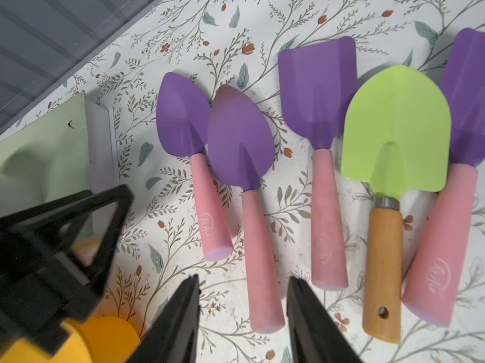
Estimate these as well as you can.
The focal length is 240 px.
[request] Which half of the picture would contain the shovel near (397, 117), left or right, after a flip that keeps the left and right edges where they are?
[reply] Right
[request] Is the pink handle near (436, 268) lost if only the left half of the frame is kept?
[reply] Yes
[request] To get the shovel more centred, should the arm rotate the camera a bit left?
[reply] No
